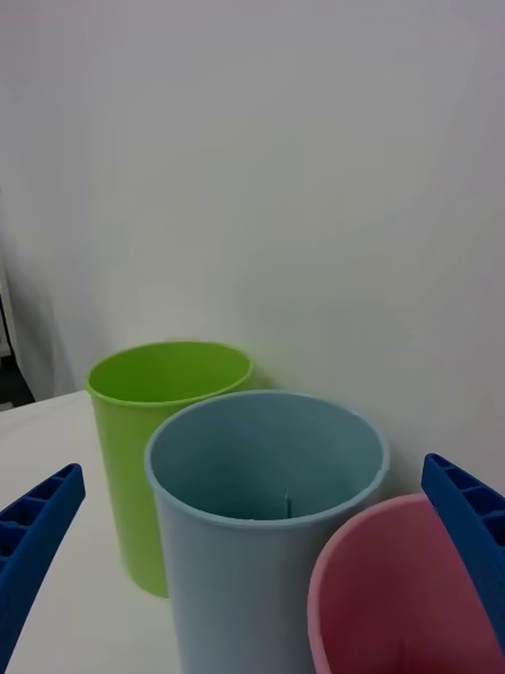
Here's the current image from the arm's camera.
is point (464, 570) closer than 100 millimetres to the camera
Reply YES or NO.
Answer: NO
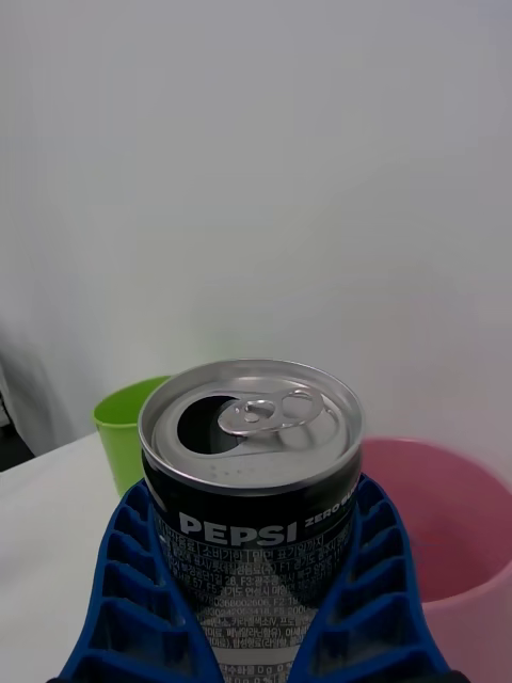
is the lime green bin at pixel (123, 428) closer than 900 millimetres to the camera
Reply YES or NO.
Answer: YES
